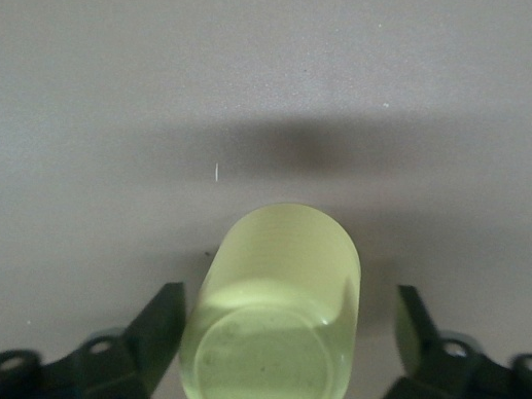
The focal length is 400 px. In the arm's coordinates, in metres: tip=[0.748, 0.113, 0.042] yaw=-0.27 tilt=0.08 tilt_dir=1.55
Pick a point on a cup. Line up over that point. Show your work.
Cup: pixel (283, 254)
Where the gripper would land: (294, 298)
Offset right in the picture ≈ -0.002 m
Offset up in the picture ≈ 0.024 m
Picture right, in the arm's axes = (cos(yaw), sin(yaw)) = (cos(-0.27), sin(-0.27)) = (0.964, -0.267)
Picture up, in the arm's axes = (-sin(yaw), cos(yaw)) = (0.267, 0.964)
Move = offset right × picture right + offset up × picture up = -0.002 × (0.964, -0.267) + 0.024 × (0.267, 0.964) = (0.004, 0.024) m
New position = tip + move = (0.748, 0.113) + (0.004, 0.024) = (0.752, 0.137) m
Distance to move = √(0.004² + 0.024²) = 0.024 m
Already lined up (within 0.02 m)? 0.024 ≥ 0.02, so no
